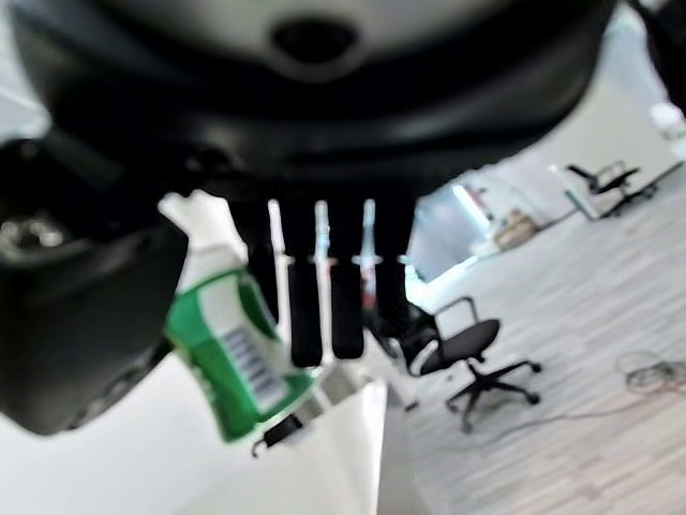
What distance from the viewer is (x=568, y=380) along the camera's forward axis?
5.192 feet

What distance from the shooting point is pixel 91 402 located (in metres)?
0.075

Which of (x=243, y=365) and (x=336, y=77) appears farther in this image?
(x=243, y=365)

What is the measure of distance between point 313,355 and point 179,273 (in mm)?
58

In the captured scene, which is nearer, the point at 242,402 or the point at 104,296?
the point at 104,296

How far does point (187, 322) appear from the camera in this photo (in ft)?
0.362

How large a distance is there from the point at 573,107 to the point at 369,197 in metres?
0.045

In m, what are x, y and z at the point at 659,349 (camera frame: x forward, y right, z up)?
(1.420, 1.420, -0.360)

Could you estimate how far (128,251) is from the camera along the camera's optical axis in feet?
0.200

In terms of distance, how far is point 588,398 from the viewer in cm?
142.9

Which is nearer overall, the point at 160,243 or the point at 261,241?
the point at 160,243

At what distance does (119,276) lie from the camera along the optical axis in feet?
0.201

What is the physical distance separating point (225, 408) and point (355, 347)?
0.049m

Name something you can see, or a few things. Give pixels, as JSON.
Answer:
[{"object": "green tub", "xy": [241, 349]}]

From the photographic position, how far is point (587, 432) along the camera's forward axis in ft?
4.256

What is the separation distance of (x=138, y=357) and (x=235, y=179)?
5.1 centimetres

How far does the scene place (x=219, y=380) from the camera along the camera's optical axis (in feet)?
0.365

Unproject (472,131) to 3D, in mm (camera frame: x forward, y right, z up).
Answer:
(60, 25, 26)
